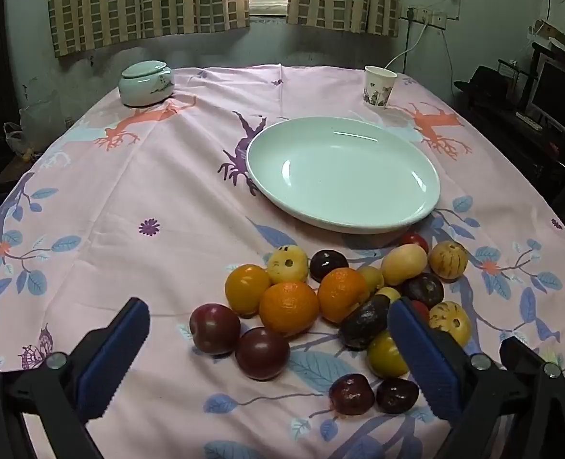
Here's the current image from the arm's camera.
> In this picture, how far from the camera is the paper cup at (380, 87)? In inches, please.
Approx. 21.2 inches
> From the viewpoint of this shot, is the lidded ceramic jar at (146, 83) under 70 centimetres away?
Yes
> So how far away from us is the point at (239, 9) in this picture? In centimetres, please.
Approx. 93.5 centimetres
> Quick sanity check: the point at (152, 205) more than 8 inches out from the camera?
Yes
